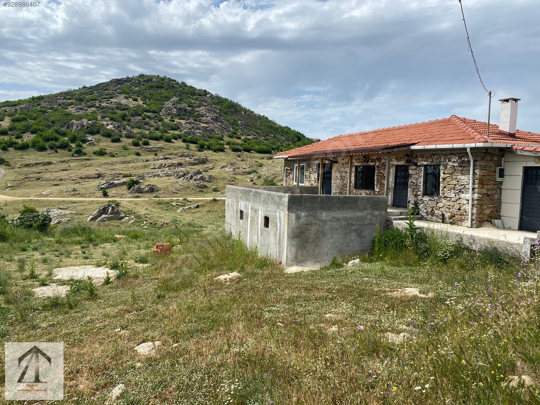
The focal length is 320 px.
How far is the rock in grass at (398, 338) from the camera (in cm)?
440.6
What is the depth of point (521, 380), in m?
2.78
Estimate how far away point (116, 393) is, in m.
3.93
